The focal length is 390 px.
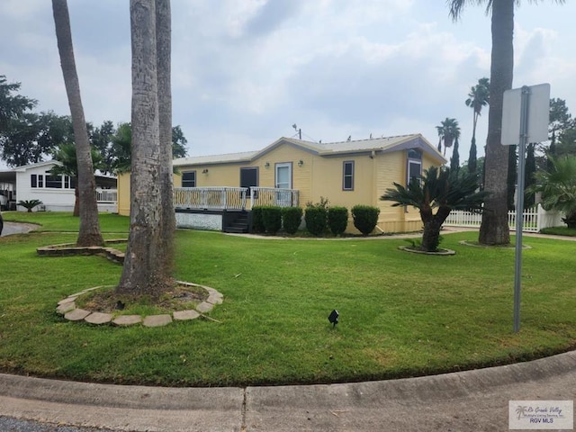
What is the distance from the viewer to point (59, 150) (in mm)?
21078

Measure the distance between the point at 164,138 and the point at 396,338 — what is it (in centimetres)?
534

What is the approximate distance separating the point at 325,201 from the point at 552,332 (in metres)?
11.8

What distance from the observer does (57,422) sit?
8.10ft

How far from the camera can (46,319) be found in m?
3.96

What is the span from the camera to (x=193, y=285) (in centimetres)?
514

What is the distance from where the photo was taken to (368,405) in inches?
106

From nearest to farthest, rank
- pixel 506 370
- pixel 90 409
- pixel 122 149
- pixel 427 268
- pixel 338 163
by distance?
pixel 90 409, pixel 506 370, pixel 427 268, pixel 338 163, pixel 122 149

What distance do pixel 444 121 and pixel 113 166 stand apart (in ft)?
141

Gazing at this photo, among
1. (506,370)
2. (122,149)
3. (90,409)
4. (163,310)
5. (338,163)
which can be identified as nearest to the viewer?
(90,409)

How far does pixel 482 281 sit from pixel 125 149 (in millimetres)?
16290

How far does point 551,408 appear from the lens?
272cm

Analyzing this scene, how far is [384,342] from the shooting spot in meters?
3.54

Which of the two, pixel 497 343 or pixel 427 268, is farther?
pixel 427 268

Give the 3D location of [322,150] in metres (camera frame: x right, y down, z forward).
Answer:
(1.39, -2.62, 15.70)

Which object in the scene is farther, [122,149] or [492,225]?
[122,149]

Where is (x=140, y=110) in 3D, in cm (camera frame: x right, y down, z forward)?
(-168, -121, 446)

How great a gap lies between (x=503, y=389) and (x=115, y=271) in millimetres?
5771

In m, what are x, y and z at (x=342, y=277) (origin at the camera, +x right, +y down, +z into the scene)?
(0.87, 0.98, 6.23)

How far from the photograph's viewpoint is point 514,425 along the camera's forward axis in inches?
98.8

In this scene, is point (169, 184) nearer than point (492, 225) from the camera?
Yes

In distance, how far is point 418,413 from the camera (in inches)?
103

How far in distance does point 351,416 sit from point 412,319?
6.12ft
